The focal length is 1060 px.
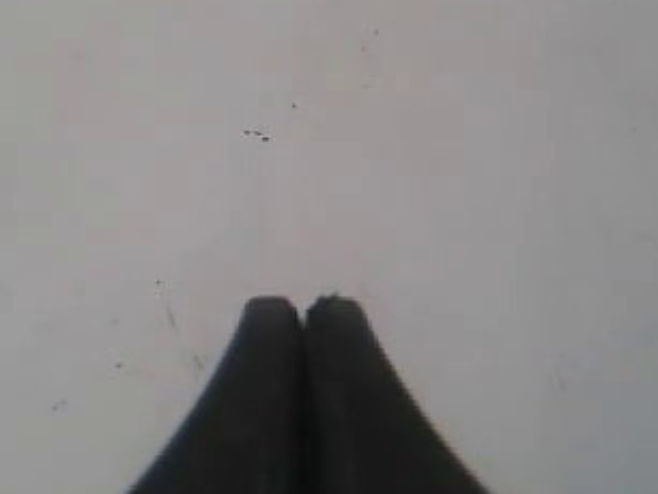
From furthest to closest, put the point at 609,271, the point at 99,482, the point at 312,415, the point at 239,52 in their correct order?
the point at 239,52
the point at 609,271
the point at 99,482
the point at 312,415

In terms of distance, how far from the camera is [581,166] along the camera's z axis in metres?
0.31

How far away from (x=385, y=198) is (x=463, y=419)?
7.2 centimetres

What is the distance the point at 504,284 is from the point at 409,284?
2.5 cm

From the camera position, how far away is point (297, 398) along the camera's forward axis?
0.314ft

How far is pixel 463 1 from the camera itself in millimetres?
363

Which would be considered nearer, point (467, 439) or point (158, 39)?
point (467, 439)

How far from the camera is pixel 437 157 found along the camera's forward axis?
316 millimetres

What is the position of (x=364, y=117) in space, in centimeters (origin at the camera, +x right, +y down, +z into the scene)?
(1.1, -4.0, 32.9)

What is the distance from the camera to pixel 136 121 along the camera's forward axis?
0.34 m

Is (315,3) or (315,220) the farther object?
(315,3)

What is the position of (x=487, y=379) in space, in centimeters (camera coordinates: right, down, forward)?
(3.9, 3.2, 27.0)

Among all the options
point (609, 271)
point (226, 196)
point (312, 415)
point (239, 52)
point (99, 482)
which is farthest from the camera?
point (239, 52)

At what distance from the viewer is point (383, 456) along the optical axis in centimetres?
8.7

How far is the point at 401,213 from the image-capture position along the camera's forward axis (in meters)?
0.30

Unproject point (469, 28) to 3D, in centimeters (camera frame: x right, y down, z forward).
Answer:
(4.8, -7.3, 35.3)

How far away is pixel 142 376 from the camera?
0.28 meters

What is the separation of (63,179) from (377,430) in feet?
0.82

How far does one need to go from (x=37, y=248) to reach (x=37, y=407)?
52mm

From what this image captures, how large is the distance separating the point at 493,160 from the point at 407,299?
5.6cm

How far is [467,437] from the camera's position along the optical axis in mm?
261

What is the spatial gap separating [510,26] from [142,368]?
6.63 inches

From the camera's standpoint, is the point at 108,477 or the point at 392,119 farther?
the point at 392,119
